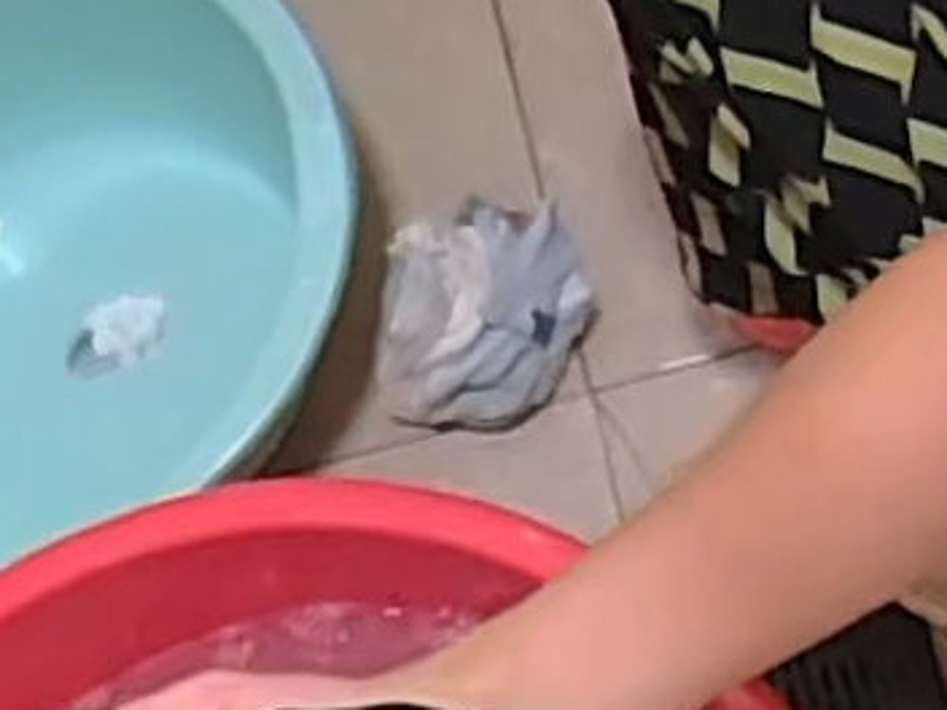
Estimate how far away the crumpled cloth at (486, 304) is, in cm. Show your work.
Edge pixels: (486, 203), (486, 432)
Physical size ≈ 12.1 cm
Size in pixels = 432 − 203 = 229 px
Focal length ≈ 1700 px
Distance from the camera = focal length × physical size ÷ size in pixels = 1700 × 12.1 ÷ 229 = 89.8 cm
